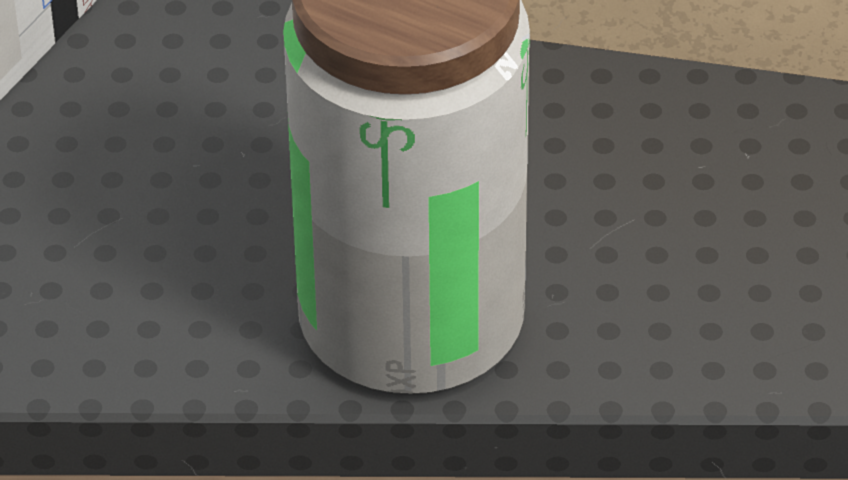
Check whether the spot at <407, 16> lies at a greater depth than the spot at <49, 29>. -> no
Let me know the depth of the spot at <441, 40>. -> About 39.9 inches from the camera.
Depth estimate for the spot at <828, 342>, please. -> I'd estimate 44.5 inches.
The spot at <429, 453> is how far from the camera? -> That's 44.2 inches.
